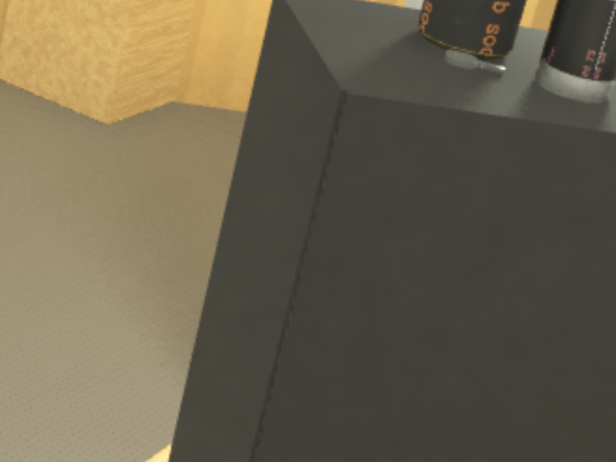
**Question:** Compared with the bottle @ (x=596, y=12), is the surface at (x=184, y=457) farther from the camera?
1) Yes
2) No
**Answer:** 1)

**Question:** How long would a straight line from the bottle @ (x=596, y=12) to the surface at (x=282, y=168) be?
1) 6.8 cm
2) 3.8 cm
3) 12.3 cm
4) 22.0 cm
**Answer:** 4)

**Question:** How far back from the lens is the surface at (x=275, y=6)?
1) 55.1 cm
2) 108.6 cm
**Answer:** 2)

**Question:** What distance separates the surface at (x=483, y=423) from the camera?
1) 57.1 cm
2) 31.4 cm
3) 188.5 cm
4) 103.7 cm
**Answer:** 4)

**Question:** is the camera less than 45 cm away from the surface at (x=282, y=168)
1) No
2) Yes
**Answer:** 1)

